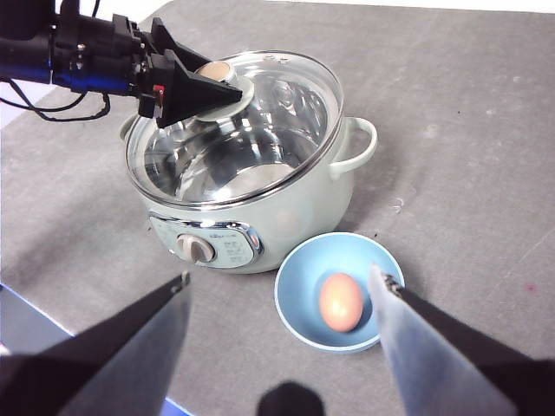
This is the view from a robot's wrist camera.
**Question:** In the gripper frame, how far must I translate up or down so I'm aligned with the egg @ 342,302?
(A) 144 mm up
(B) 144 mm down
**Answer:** B

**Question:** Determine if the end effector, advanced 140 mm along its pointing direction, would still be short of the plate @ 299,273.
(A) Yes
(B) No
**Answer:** A

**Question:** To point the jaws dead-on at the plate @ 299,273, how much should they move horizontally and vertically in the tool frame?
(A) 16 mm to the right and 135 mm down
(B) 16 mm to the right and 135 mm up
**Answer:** A

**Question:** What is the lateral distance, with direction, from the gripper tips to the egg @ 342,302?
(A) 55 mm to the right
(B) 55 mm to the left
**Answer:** A

